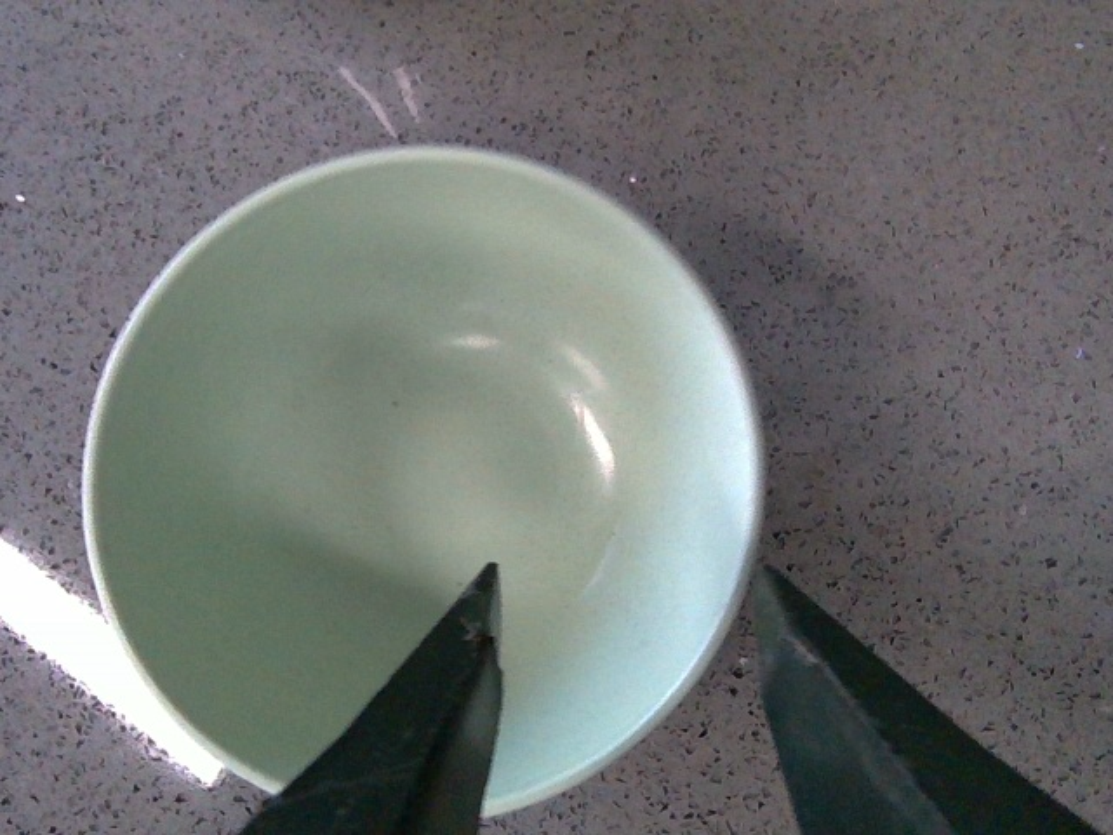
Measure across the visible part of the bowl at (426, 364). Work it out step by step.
True size ≈ 13.1 cm
Edges: (87, 440), (758, 511)
Apparent size = √((758 - 87)² + (511 - 440)²) = 675 px
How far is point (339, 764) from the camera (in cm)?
6.3
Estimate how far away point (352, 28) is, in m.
0.237
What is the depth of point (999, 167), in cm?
21.4
